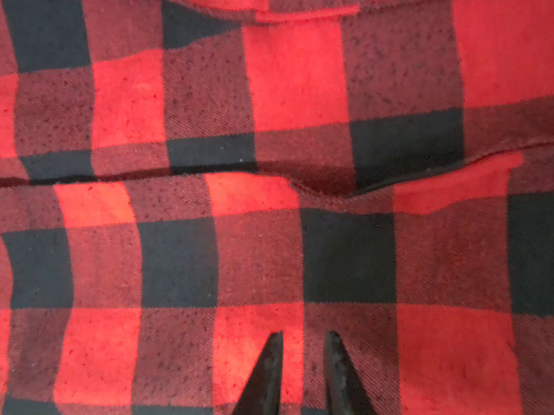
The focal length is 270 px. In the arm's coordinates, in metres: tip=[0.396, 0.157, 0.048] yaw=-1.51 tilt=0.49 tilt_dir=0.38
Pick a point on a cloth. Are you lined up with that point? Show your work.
Cloth: pixel (386, 154)
Spot straight below the gripper: (306, 332)
Gap right in the image ≈ 0.031 m
Gap up in the image ≈ 0.067 m
Image right, in the arm's axes = (cos(yaw), sin(yaw)) = (cos(-1.51), sin(-1.51)) = (0.061, -0.998)
Image up, in the arm's axes = (-sin(yaw), cos(yaw)) = (0.998, 0.061)
Move = gap right × image right + gap up × image up = 0.031 × (0.061, -0.998) + 0.067 × (0.998, 0.061) = (0.069, -0.027) m
Goal = tip + move = (0.396, 0.157) + (0.069, -0.027) = (0.465, 0.130) m
Distance to move = √(0.069² + (-0.027)²) = 0.074 m
Lined up (within 0.02 m)? 0.074 ≥ 0.02, so no
